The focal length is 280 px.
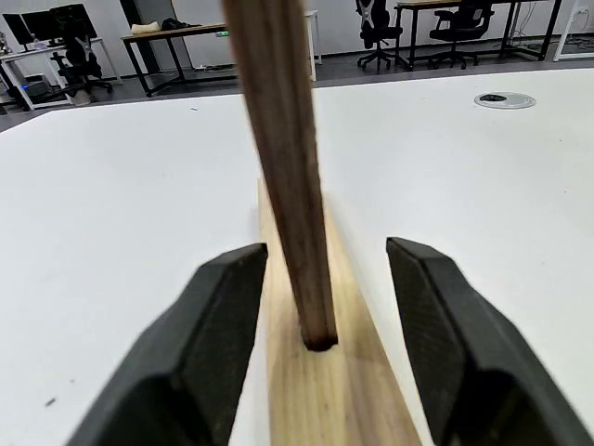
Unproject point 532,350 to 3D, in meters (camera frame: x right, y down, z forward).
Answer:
(0.043, 0.022, 0.055)

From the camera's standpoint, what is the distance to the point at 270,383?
3.57 inches

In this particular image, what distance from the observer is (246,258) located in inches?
3.32

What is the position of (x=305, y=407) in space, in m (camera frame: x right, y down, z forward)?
(-0.003, 0.051, 0.084)

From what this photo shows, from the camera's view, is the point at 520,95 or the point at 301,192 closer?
the point at 301,192

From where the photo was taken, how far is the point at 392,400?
0.08 m

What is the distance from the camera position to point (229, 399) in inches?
2.95

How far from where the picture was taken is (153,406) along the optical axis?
0.05 m

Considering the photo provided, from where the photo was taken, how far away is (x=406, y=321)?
0.09 metres

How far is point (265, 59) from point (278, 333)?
0.279ft

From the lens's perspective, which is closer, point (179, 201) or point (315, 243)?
point (315, 243)

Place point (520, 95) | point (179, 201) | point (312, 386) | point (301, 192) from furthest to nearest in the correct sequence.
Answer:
point (520, 95) → point (179, 201) → point (312, 386) → point (301, 192)

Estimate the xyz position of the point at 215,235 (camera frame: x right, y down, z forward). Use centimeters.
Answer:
(-6.3, -0.1, 18.0)

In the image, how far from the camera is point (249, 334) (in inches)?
3.52

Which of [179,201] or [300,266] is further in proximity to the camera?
[179,201]

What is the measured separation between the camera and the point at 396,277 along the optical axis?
0.10 m

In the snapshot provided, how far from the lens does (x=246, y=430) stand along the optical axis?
0.323 feet

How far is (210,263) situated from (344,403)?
0.06 metres

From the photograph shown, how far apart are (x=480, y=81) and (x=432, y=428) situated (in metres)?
0.45

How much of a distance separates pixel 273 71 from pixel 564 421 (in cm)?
7.2

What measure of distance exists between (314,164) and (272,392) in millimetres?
72

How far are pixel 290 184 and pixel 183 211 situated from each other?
17.2 cm

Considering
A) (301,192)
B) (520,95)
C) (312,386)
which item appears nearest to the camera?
(301,192)
